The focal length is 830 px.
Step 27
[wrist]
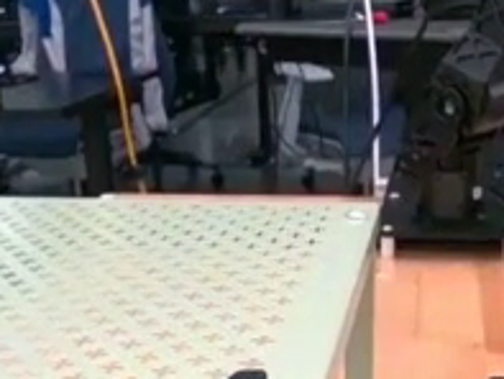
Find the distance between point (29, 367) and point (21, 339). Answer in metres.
about 0.018 m
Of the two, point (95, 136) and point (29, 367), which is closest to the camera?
point (29, 367)
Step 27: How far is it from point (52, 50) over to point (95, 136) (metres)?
about 0.378 m
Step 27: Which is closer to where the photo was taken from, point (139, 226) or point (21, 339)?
point (21, 339)
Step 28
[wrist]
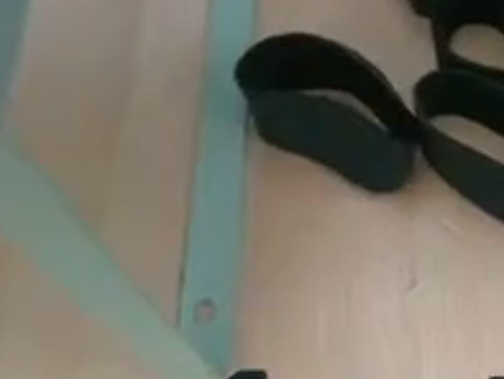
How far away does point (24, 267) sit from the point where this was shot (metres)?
about 0.272 m
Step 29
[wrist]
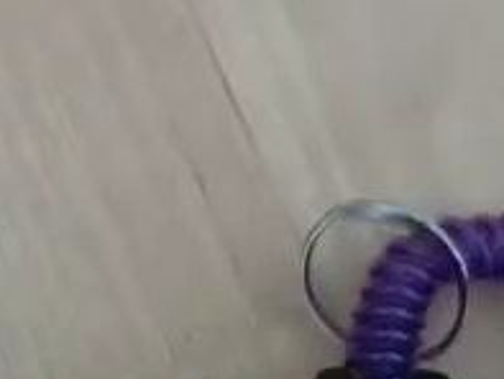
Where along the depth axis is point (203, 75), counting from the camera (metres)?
about 0.119 m
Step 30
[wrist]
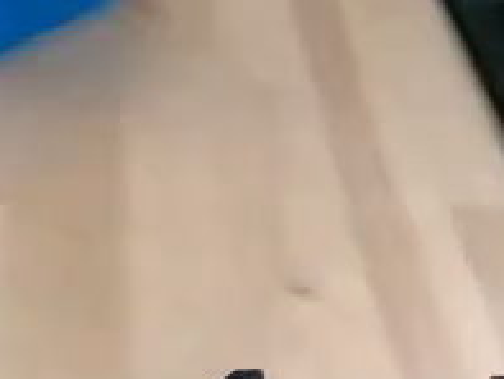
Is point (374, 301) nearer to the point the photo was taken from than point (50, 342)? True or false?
false
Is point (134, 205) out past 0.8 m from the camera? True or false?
false
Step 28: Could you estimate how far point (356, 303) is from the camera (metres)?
about 0.240 m
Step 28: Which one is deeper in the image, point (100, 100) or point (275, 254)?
point (100, 100)
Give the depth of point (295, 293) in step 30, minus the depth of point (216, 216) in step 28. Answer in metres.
0.049 m
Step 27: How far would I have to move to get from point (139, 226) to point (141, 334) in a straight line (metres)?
about 0.100 m
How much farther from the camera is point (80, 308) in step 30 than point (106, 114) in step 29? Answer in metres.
0.166 m
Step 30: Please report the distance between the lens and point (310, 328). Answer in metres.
about 0.306 m
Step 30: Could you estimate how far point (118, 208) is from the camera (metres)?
about 0.325 m
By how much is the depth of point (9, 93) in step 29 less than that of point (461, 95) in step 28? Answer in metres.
0.130 m
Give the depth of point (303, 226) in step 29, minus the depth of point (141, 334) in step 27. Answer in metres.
-0.141 m
